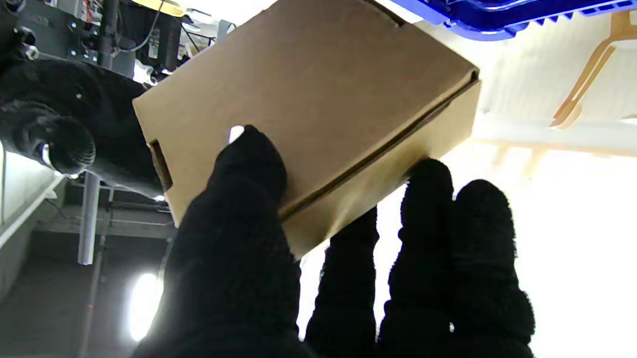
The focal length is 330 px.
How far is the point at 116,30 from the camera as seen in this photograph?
1.045m

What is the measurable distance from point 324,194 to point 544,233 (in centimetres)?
49.3

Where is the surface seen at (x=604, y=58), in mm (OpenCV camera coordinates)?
(442, -186, 493)

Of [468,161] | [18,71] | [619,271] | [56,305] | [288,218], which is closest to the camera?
[288,218]

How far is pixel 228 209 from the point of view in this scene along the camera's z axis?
7.3 cm

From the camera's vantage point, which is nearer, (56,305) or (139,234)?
(56,305)

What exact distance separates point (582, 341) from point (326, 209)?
0.480 meters

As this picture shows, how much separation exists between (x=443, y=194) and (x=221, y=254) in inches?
3.29

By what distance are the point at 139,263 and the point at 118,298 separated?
0.536 m

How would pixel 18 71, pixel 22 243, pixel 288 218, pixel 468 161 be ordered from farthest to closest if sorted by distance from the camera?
pixel 22 243 → pixel 468 161 → pixel 18 71 → pixel 288 218

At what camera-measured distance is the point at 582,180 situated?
17.83 inches

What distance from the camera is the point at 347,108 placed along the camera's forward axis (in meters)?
0.115

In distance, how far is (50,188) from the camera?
442.2 cm

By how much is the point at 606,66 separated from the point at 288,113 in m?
0.598

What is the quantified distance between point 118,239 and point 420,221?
5.004 m

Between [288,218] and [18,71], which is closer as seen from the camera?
[288,218]

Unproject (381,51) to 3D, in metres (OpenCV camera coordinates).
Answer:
(0.024, -0.047, 0.123)

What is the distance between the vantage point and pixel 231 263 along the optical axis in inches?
2.53

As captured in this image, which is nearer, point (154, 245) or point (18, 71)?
point (18, 71)

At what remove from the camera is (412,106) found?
107 mm

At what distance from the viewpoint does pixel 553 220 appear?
1.513ft

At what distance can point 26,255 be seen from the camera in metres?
3.772

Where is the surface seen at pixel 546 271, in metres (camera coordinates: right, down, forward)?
(0.325, 0.132, 0.446)
